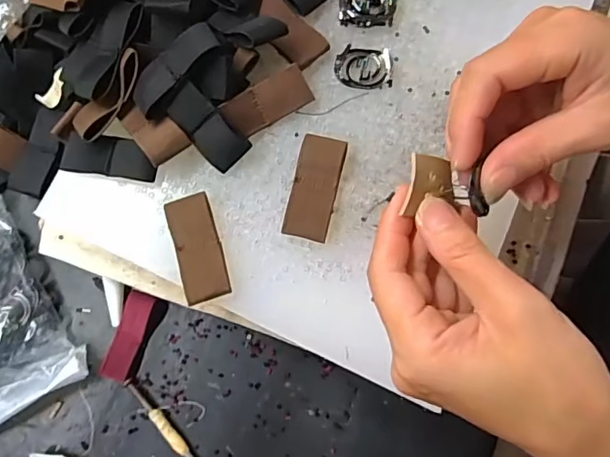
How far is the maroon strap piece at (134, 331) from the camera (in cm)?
33.4
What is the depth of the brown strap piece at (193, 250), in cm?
29.5
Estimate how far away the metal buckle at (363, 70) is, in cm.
31.6
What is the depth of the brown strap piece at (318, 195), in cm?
29.7
